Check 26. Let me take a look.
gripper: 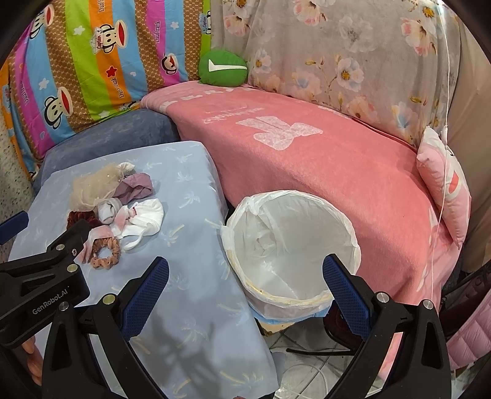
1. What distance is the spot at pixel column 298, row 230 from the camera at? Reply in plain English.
It's about 17.8 inches away.
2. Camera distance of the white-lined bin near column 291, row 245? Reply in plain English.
Somewhere near 19.1 inches.
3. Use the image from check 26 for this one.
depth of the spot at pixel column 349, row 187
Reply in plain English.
Approximately 15.5 inches.
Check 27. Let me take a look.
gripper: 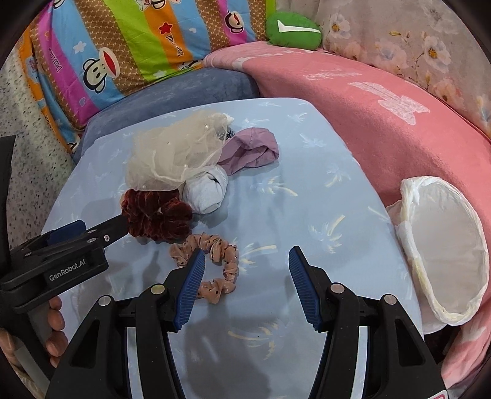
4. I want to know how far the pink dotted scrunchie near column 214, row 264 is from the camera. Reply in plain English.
The pink dotted scrunchie near column 214, row 264 sits about 7.3 inches away.
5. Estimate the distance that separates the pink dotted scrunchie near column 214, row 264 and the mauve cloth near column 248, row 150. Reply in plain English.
Around 5.7 inches, point to point.
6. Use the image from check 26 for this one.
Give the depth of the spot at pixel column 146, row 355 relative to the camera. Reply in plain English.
Its depth is about 6.6 inches.
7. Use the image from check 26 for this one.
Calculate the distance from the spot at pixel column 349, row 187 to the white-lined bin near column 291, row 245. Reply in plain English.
8.3 inches or so.
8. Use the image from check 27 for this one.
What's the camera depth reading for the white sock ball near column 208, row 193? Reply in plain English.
7.4 inches, roughly.
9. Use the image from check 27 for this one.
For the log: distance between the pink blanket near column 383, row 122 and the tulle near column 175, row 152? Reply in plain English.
Approximately 15.6 inches.
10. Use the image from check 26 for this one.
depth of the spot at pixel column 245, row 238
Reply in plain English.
About 15.9 inches.
